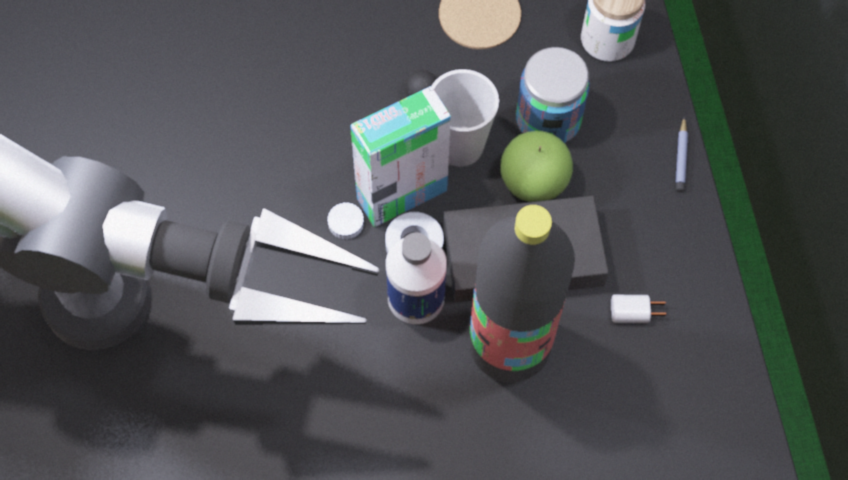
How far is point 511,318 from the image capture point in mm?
1247

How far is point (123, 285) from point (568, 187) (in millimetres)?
502

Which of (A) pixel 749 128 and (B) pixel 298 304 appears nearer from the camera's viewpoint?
(B) pixel 298 304

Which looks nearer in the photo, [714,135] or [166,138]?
[166,138]

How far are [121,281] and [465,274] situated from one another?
36.4cm

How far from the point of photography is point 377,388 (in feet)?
4.636

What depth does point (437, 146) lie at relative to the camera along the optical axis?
4.581 ft

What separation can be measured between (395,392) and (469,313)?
11.9 centimetres

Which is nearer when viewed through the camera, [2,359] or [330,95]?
[2,359]

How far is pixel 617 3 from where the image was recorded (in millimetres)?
1493

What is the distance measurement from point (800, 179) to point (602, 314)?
71.8 cm

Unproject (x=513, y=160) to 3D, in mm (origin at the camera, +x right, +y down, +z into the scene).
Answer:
(97, -86, 1454)

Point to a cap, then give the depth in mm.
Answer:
(345, 221), 1478 mm

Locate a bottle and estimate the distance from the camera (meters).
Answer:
(416, 278), 1.347 meters

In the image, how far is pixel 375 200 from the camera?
143.0cm

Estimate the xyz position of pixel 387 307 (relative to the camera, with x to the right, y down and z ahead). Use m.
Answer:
(-0.040, 0.073, 1.451)

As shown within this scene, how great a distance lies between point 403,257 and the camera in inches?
52.56

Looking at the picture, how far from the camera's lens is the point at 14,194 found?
1154 millimetres

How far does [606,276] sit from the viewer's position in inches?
56.54
